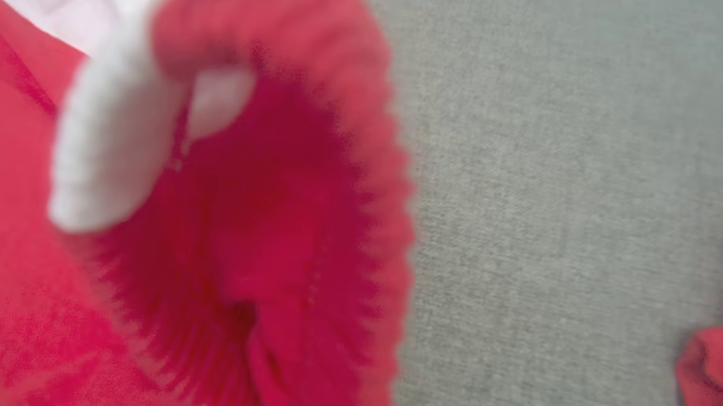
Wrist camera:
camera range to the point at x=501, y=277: 13 centimeters
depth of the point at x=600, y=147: 14 centimeters
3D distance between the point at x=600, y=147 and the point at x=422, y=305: 7 centimeters
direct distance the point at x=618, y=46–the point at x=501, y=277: 8 centimeters
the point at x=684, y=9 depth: 17 centimeters
